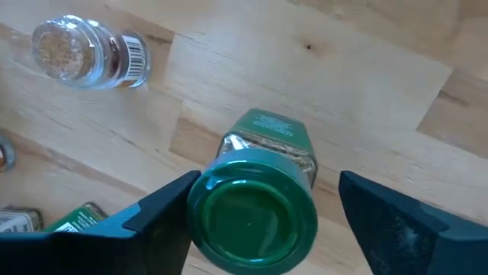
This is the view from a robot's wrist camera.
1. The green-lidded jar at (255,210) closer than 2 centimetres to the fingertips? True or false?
False.
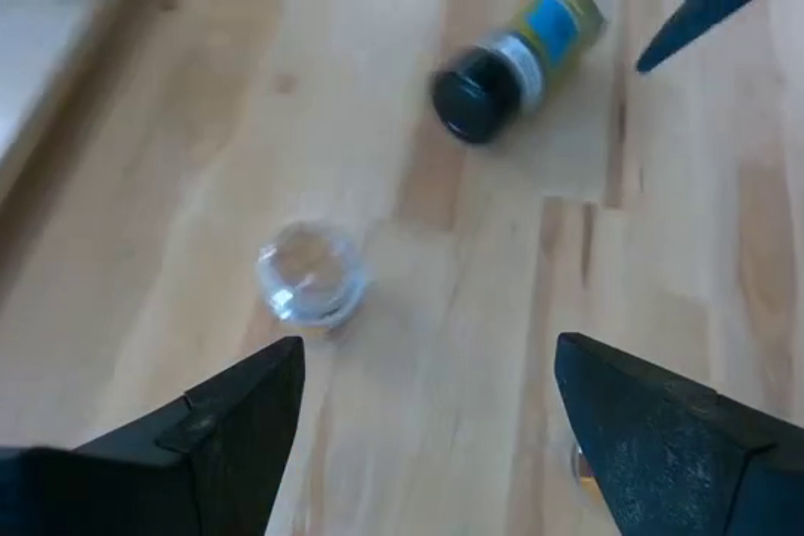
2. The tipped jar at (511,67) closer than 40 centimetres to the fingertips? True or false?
True.
